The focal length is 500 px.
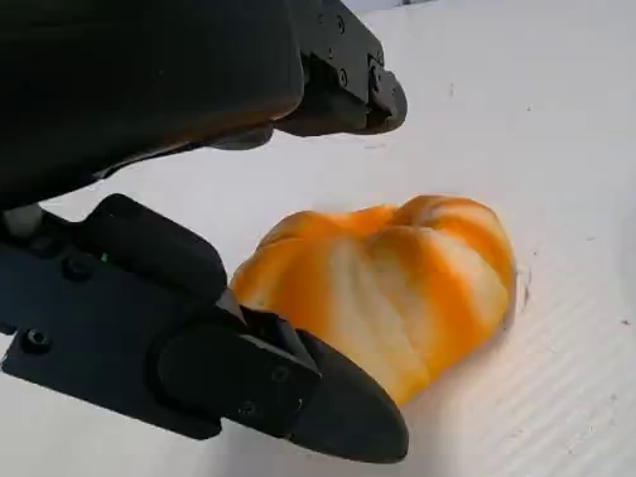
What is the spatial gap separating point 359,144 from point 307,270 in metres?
0.176

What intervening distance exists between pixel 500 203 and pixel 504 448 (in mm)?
121

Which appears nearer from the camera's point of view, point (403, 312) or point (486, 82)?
point (403, 312)

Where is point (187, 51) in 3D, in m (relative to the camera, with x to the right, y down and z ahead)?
(-0.018, -0.026, 0.067)

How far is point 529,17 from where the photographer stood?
0.369m

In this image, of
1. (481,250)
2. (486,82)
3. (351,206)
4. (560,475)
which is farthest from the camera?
(486,82)

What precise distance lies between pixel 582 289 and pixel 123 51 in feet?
0.606

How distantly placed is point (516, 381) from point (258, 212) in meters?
0.189

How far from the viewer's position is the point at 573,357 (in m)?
0.172

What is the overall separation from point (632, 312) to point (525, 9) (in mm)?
291

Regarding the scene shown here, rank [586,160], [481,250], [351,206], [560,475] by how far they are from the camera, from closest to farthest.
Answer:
1. [560,475]
2. [481,250]
3. [586,160]
4. [351,206]

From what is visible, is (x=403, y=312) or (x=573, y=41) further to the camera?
(x=573, y=41)

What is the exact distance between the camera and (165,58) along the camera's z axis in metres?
0.065

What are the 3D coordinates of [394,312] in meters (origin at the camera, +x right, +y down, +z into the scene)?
(0.025, 0.024, 0.165)

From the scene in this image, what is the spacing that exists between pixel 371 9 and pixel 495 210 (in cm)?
32.8

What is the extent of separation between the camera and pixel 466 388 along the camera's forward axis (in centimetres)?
17.8

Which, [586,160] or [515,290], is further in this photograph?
[586,160]

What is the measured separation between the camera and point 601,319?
0.585 ft

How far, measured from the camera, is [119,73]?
6.1cm

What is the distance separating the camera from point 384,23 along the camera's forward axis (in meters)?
0.457

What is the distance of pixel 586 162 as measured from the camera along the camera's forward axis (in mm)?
241

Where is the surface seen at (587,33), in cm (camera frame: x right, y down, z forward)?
(17.7, -13.5, 32.4)

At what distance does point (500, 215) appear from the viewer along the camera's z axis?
0.235 meters
